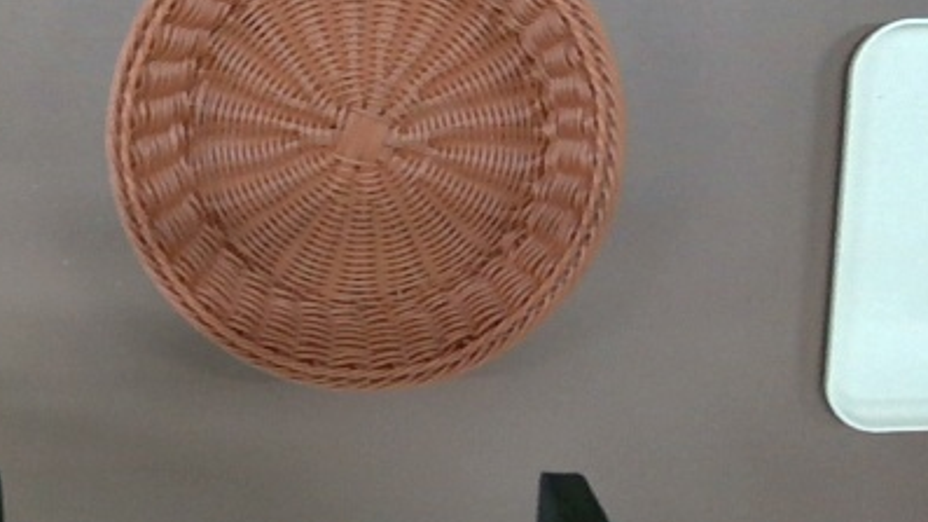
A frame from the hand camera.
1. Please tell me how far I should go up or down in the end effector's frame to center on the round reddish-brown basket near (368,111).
3.7 cm up
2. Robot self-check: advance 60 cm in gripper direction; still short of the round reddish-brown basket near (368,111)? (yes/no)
No
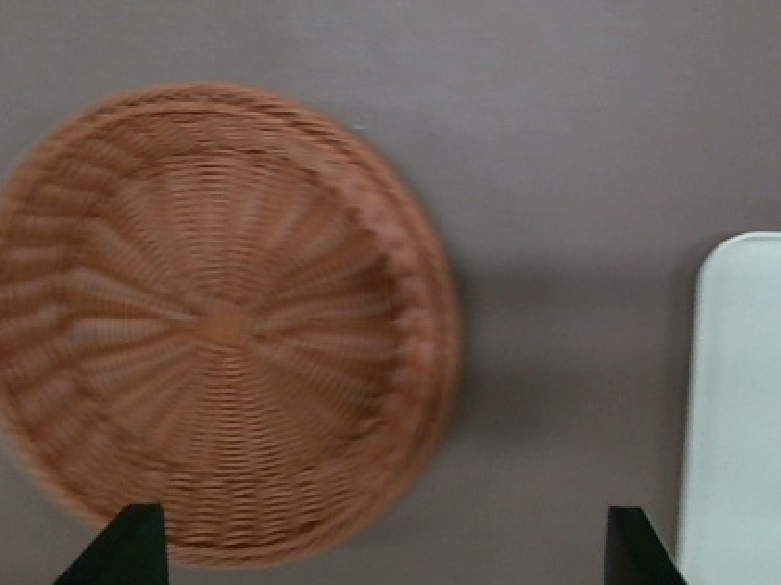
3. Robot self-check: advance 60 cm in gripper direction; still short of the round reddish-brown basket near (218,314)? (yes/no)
No
